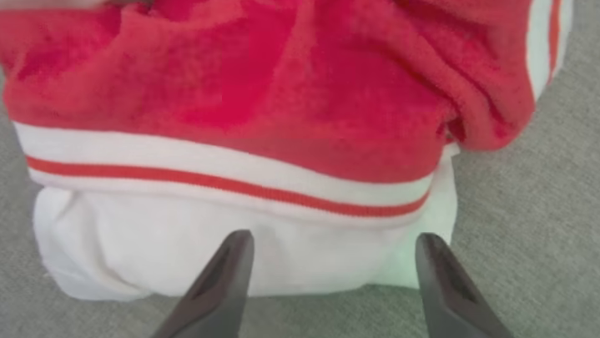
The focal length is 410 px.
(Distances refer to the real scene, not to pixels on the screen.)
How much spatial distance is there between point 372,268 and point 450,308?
0.035 m

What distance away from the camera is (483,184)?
0.463 ft

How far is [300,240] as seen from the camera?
0.347 feet

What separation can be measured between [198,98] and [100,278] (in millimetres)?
58

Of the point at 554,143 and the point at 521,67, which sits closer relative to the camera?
the point at 521,67

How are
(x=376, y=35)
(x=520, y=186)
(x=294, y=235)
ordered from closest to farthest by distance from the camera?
(x=376, y=35), (x=294, y=235), (x=520, y=186)

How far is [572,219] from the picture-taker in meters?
0.137

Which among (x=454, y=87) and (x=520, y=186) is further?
(x=520, y=186)

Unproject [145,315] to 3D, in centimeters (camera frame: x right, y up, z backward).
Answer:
(-5.1, -4.9, -13.9)

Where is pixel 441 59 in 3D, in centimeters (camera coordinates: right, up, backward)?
(2.8, 2.2, -8.2)

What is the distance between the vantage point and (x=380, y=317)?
0.132 meters

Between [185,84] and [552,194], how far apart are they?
12.6 cm

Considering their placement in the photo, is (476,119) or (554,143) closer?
(476,119)

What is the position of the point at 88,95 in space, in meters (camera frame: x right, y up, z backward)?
(-0.047, 0.016, -0.095)

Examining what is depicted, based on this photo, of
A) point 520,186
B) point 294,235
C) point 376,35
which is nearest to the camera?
point 376,35

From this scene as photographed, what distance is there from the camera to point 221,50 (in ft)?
0.292

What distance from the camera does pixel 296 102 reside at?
0.282 feet

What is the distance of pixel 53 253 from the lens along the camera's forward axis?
11.4 centimetres

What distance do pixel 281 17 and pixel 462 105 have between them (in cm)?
4.3

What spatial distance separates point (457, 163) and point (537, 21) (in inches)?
2.67

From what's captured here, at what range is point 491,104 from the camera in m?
0.094

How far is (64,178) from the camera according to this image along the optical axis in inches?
4.12

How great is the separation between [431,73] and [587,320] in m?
0.106
